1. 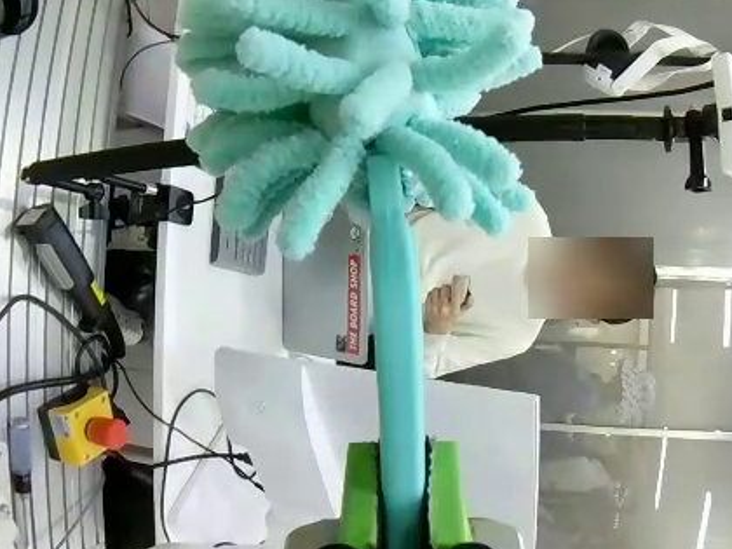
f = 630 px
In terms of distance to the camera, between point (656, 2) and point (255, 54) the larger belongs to point (656, 2).
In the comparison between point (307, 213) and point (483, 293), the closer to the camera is point (307, 213).
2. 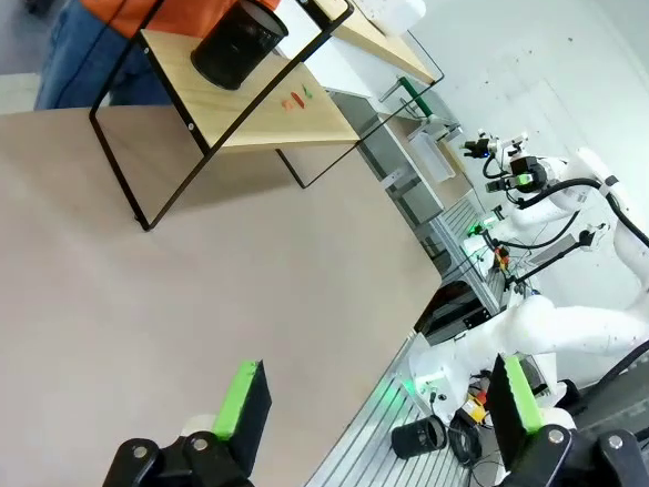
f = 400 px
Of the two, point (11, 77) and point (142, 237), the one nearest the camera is point (142, 237).
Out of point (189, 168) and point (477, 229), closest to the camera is point (189, 168).
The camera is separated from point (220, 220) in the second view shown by 0.59 m.
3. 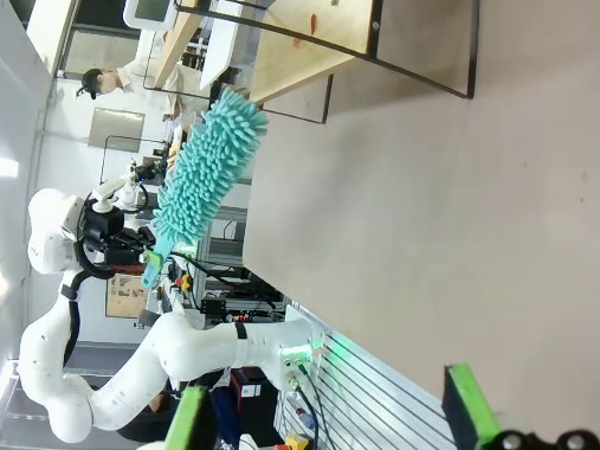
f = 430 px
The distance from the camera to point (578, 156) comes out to 0.35 m.
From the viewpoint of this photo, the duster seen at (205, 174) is 0.64 m away.
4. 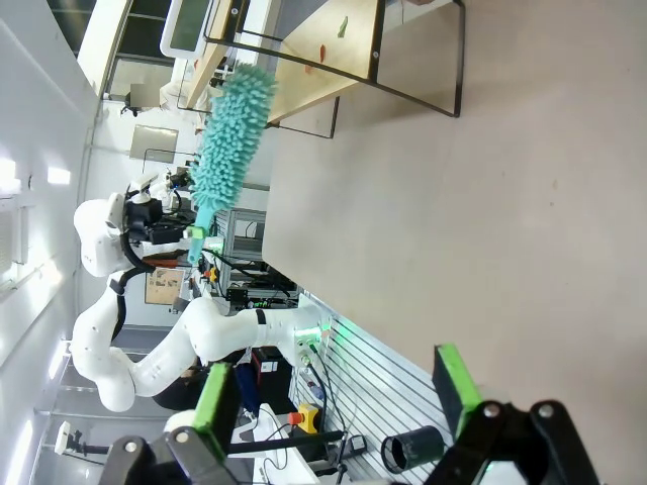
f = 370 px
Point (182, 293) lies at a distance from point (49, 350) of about 2.18 m.
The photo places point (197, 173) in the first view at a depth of 0.83 m.
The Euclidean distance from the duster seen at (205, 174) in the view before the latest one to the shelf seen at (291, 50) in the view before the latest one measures 0.23 m.
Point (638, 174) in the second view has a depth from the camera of 2.79 m.
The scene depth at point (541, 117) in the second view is 3.12 m.
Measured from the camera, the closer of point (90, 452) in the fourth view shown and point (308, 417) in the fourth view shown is point (90, 452) in the fourth view shown.
